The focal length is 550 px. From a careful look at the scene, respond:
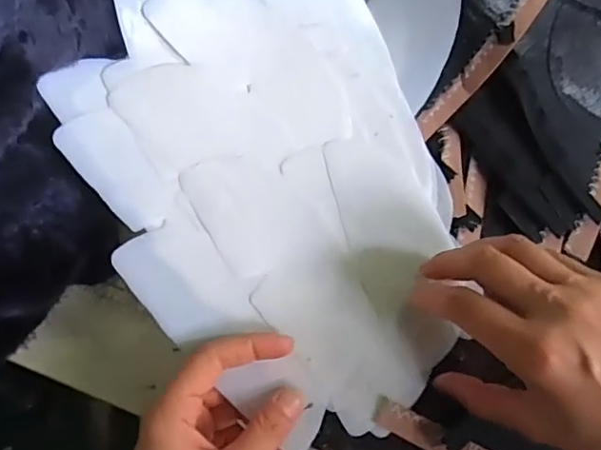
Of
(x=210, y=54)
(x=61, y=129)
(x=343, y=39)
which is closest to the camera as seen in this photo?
(x=61, y=129)

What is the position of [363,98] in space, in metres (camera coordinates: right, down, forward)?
(0.042, -0.087, 0.371)

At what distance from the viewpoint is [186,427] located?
0.925 ft

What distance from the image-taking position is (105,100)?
0.308 meters

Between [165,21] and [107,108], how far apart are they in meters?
0.062

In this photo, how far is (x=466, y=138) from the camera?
0.395 m

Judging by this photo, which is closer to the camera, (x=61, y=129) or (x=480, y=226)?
(x=61, y=129)

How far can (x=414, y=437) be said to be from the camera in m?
0.323

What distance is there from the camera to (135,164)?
12.38 inches

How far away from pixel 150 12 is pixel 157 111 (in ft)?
0.185

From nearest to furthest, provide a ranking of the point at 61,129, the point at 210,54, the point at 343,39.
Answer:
the point at 61,129 < the point at 210,54 < the point at 343,39

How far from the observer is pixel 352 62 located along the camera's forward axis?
36.8 centimetres

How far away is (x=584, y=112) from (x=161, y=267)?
0.312 m

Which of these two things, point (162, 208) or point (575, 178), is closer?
point (162, 208)

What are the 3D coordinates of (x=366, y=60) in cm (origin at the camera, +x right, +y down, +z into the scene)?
(4.4, -11.3, 37.2)

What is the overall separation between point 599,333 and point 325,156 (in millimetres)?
180

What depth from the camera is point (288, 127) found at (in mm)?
347

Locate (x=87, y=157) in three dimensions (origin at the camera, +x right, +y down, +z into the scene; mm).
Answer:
(-121, -38, 304)

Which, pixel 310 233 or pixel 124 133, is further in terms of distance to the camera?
pixel 310 233

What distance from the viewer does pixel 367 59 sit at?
1.223 ft

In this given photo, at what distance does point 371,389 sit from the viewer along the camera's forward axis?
327 mm

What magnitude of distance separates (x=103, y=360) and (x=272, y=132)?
192 mm

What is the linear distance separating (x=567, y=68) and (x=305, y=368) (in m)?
0.278
